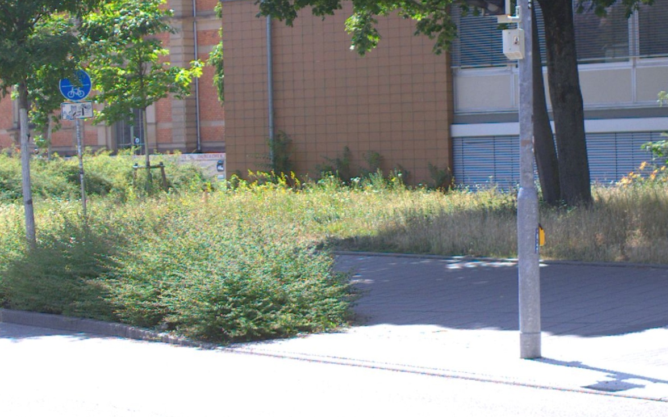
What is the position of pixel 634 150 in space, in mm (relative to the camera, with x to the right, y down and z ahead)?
(6033, -1161, 39291)

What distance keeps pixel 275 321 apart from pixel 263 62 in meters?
28.0

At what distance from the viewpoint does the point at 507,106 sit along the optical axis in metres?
41.2

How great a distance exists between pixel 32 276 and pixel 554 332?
23.4 ft

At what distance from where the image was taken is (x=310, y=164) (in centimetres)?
4422

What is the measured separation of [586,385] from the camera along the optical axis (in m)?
13.8

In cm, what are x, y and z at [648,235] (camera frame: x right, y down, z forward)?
(392, 33, 2437)

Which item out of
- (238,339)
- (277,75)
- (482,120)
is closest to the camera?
(238,339)

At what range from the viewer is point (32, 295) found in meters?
20.9

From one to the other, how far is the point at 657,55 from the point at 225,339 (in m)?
22.9

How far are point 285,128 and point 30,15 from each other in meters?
23.2

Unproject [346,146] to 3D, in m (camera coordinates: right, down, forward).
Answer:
(0.27, -1.39, 43.66)

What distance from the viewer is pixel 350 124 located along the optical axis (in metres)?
43.6

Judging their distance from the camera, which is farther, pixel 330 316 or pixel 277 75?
pixel 277 75

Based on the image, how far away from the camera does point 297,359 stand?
52.4 feet

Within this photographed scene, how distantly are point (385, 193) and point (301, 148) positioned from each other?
8.54 m

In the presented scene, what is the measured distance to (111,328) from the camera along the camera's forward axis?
18816mm

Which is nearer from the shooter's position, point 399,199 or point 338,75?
point 399,199

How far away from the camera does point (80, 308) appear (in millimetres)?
19551

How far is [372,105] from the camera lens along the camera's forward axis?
141 feet

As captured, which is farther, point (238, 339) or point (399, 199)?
point (399, 199)

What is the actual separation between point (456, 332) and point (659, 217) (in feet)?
30.1

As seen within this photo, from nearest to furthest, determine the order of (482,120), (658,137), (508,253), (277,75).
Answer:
1. (508,253)
2. (658,137)
3. (482,120)
4. (277,75)
